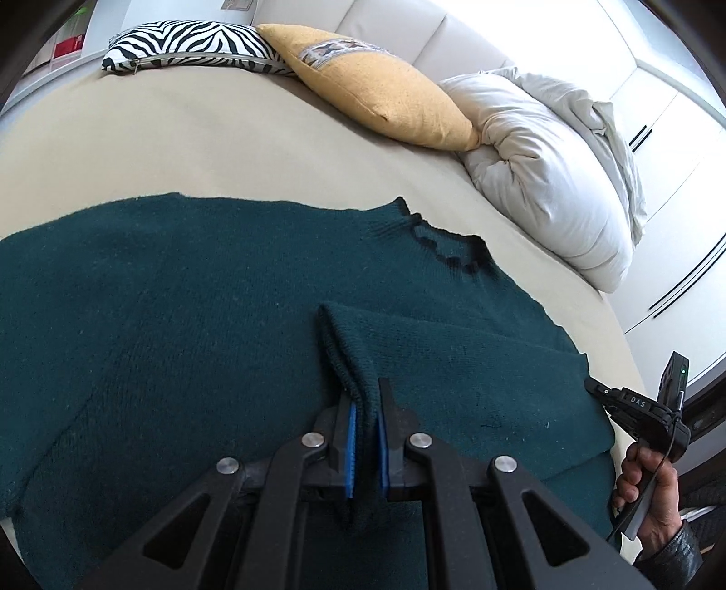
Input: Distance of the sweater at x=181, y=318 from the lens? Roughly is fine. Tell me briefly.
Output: Roughly 4 in from the viewpoint.
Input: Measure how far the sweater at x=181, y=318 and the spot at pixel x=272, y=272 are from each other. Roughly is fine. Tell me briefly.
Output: Close to 2 in.
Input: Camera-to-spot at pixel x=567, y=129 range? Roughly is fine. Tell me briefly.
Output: About 13 in.
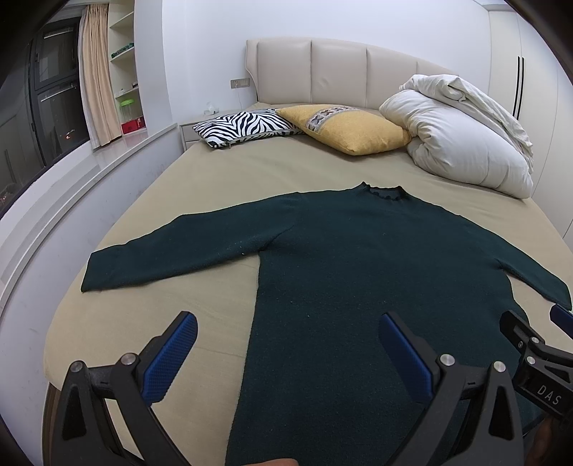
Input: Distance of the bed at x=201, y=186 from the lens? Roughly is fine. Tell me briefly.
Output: Roughly 18 in from the viewpoint.
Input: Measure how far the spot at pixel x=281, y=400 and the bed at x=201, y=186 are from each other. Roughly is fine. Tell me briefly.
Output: Close to 18 in.
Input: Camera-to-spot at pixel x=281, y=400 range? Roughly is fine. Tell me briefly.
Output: About 6 in.
